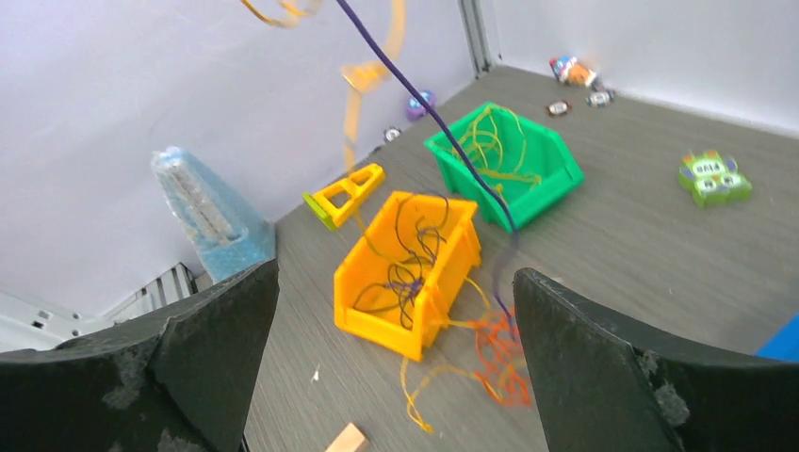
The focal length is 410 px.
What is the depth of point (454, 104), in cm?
77.9
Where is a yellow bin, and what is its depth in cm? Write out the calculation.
Pixel: (420, 231)
Edges: (366, 338), (448, 198)
Size in pixels = √((448 − 366)² + (338 − 198)²) = 162 px
Actual size ≈ 18.6 cm
Depth = focal length × actual size ÷ size in pixels = 410 × 18.6 ÷ 162 = 47.1 cm
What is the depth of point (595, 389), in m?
0.09
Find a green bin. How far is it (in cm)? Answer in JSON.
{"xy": [489, 126], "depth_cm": 59.1}
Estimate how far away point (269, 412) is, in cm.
46.6
